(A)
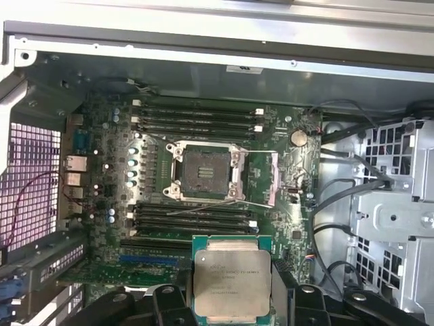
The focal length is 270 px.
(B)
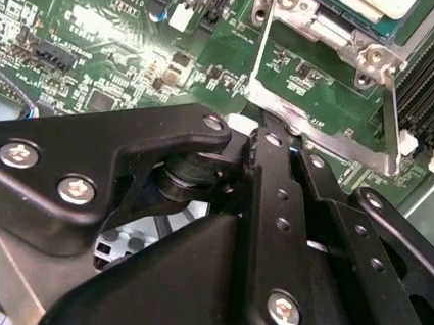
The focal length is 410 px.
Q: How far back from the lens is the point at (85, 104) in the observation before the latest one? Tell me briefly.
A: Close to 336 mm.
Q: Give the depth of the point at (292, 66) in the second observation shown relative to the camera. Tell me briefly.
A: 181 mm or so.
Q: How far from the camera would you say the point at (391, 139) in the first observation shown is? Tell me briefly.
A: Roughly 301 mm from the viewpoint.
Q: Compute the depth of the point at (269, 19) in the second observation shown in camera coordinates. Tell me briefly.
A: Roughly 161 mm from the viewpoint.
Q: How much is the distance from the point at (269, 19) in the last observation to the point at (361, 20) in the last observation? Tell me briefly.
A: Straight line: 39 mm.
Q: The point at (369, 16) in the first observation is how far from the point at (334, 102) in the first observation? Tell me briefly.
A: It's about 148 mm.
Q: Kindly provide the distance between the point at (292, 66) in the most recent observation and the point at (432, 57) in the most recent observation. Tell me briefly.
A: Somewhere around 63 mm.
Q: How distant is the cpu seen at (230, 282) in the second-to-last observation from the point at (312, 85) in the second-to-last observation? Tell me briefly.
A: The distance is about 191 mm.
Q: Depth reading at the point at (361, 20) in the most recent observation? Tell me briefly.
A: Depth: 163 mm.
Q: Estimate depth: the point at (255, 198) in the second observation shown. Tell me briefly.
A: I'd estimate 92 mm.
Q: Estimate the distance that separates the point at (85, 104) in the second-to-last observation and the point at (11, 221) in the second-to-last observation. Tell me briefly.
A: Straight line: 165 mm.
